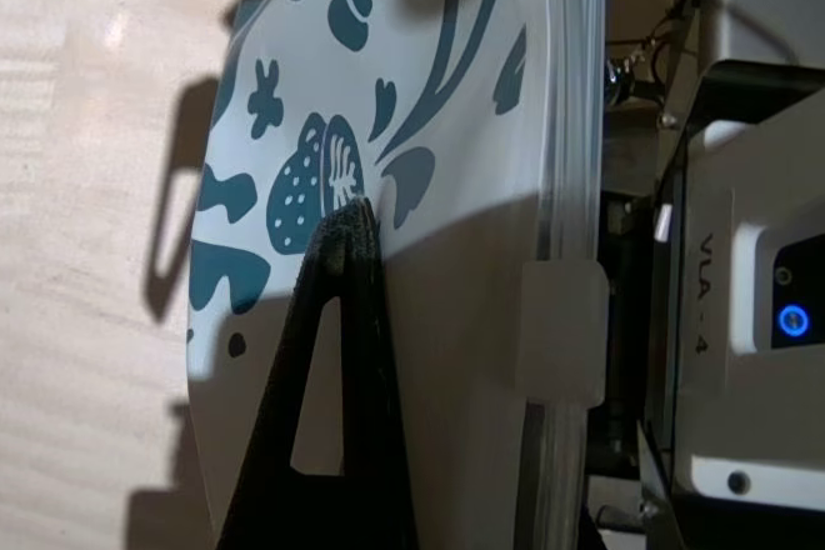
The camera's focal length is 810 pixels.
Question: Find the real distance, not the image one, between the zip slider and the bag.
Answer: 0.066 m or so.

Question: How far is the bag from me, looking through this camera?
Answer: I'd estimate 0.121 m.

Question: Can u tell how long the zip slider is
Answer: around 0.013 m

